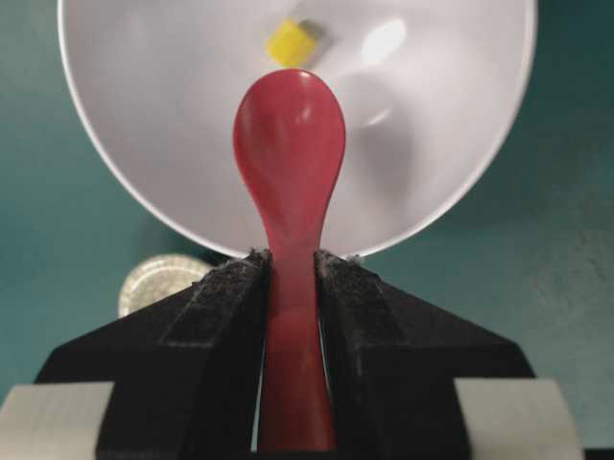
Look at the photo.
Along the camera's viewing axis, the bowl at x=144, y=116 is 8.9 inches out.
Of the spot at x=402, y=255 and the spot at x=304, y=50, the lower depth value goes to the spot at x=304, y=50.
Measured from the camera, the farther of the block at x=290, y=43 and the spot at x=33, y=416 is the block at x=290, y=43.
